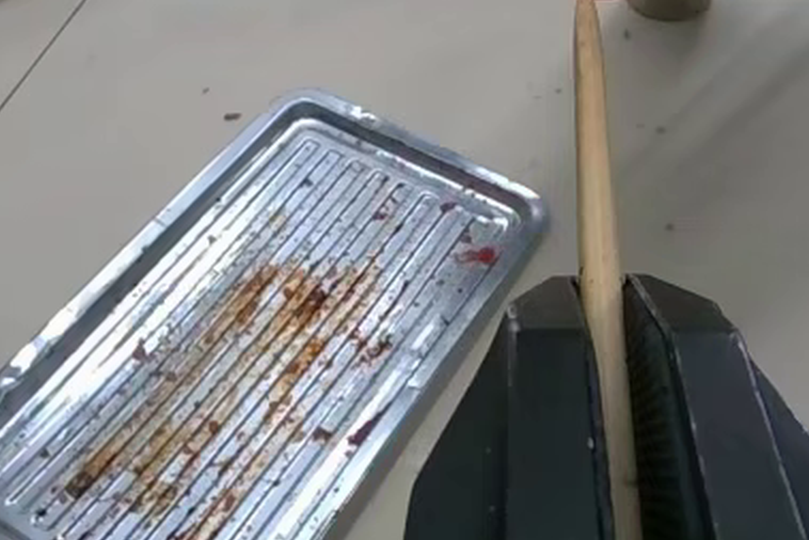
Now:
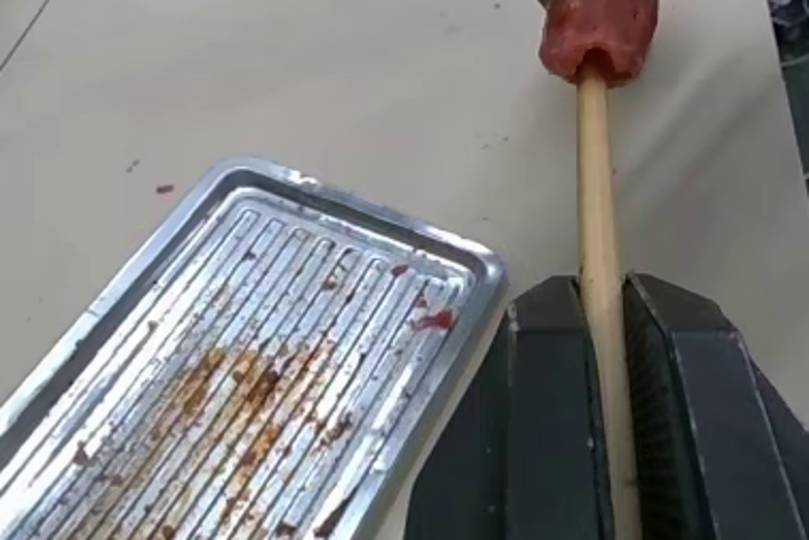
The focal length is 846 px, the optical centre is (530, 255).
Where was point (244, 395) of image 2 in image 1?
[292, 310]
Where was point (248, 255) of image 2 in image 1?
[306, 181]
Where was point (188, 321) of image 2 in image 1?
[246, 238]
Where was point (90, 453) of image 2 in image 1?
[148, 350]
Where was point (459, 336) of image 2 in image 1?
[500, 271]
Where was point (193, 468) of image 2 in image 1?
[241, 372]
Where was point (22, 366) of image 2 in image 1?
[92, 267]
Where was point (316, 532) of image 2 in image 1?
[351, 439]
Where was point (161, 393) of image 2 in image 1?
[216, 301]
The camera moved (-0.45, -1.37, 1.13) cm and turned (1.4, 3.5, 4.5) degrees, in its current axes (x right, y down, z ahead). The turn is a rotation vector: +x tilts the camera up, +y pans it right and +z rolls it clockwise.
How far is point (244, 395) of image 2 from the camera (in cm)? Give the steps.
In image 1: (292, 310)
Lens distortion: small
Corrected for the turn = (292, 310) rotated by (-1.4, -3.5, -4.5) degrees = (241, 353)
Parallax in y = 353 - 395 = -42 px
Pixels from centre = 353 - 255 = 98 px
Depth = (focal length * move down - pixels from centre * move ahead) / parallax = (846 * (-1.37) - 98 * 1.13) / (-42) = (-1159.02 - 110.74) / (-42) = -1269.76 / (-42) = 30.2 cm
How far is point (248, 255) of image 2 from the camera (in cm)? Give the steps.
In image 1: (306, 181)
Lens distortion: small
Corrected for the turn = (306, 181) rotated by (-1.4, -3.5, -4.5) degrees = (246, 221)
Parallax in y = 221 - 255 = -34 px
Pixels from centre = 221 - 255 = -34 px
Depth = (focal length * move down - pixels from centre * move ahead) / parallax = (846 * (-1.37) - (-34) * 1.13) / (-34) = (-1159.02 - (-38.42)) / (-34) = -1120.6 / (-34) = 33.0 cm
